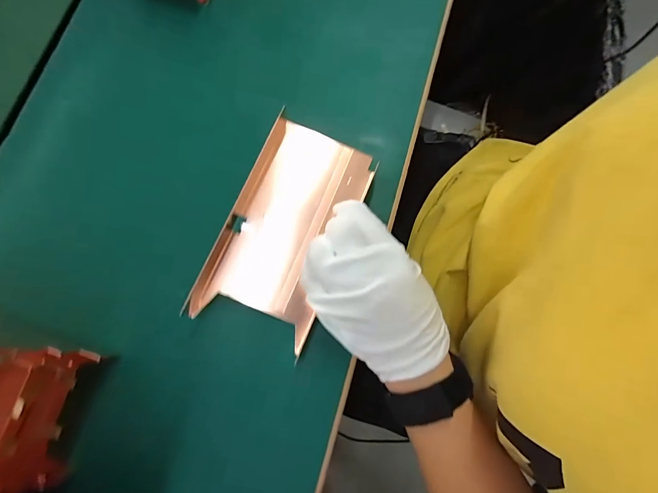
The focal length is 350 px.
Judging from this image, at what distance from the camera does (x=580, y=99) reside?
716 millimetres

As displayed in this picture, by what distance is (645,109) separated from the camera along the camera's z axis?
0.601 ft

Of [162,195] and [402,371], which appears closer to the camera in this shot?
[402,371]

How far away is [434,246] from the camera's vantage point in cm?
36.9

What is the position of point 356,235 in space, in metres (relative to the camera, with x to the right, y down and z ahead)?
(0.018, -0.007, 0.225)

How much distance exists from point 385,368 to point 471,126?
0.765 meters

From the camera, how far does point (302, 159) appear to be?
28.7cm

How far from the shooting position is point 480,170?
39.3 centimetres

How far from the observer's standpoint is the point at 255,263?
27.1 cm

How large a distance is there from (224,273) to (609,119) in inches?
10.24

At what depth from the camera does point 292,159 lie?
286 mm

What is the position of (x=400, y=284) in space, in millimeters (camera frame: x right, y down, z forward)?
(43, 23, 213)

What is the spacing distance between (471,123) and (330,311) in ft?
2.520

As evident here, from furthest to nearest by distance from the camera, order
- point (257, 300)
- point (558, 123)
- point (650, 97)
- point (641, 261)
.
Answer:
1. point (558, 123)
2. point (257, 300)
3. point (650, 97)
4. point (641, 261)

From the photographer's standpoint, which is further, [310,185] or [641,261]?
[310,185]

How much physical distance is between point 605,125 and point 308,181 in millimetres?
194

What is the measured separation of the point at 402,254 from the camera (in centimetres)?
22.0

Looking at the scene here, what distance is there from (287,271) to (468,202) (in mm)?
211

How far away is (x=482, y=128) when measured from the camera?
0.846 metres

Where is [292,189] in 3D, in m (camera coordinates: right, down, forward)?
(-0.029, -0.046, 0.286)

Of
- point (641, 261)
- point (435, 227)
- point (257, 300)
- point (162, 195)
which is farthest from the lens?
point (162, 195)

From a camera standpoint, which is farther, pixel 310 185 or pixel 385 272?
pixel 310 185
